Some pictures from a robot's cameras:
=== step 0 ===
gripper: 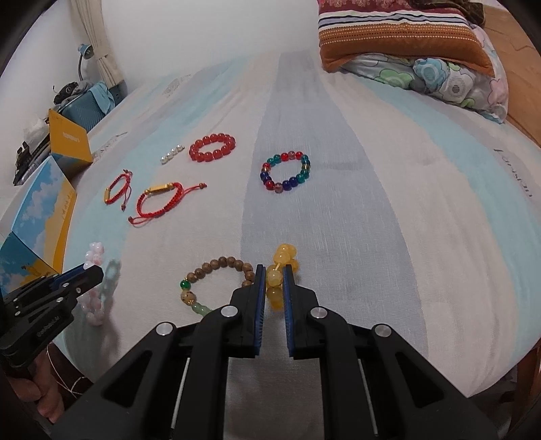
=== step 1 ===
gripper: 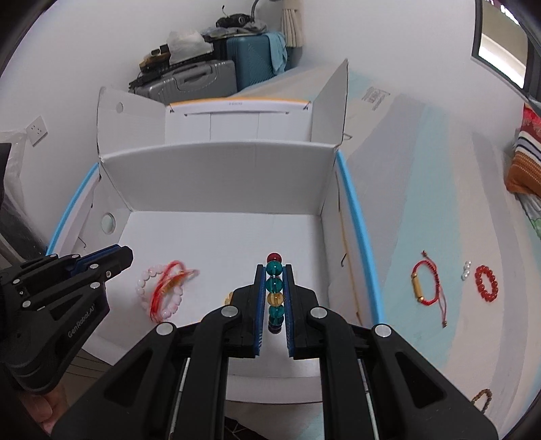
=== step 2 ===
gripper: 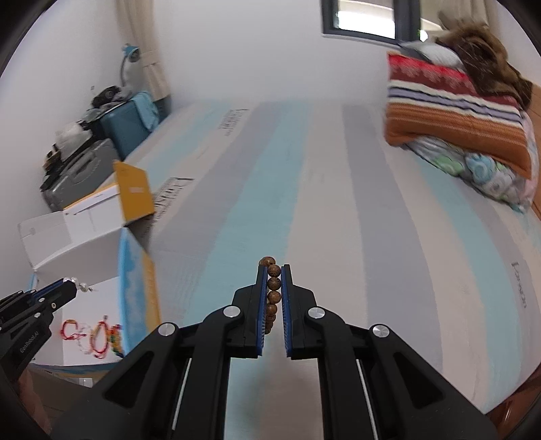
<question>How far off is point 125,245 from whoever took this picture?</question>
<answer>roughly 27.2 cm</answer>
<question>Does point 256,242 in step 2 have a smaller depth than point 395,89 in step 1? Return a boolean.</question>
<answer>true</answer>
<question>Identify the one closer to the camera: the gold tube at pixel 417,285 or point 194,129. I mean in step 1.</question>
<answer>the gold tube at pixel 417,285</answer>
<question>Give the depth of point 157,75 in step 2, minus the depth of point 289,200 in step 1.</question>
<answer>58.5 cm</answer>
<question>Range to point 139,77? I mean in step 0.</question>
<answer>roughly 88.0 cm</answer>
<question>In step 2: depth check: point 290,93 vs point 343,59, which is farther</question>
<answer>point 290,93</answer>
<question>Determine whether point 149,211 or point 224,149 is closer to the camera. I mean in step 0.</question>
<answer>point 149,211</answer>
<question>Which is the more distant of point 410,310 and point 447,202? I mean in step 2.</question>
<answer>point 447,202</answer>
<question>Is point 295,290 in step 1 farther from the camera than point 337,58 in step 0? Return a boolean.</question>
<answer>false</answer>
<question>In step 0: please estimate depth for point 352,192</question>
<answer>roughly 20.5 cm</answer>
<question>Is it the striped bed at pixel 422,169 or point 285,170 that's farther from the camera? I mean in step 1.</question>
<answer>the striped bed at pixel 422,169</answer>
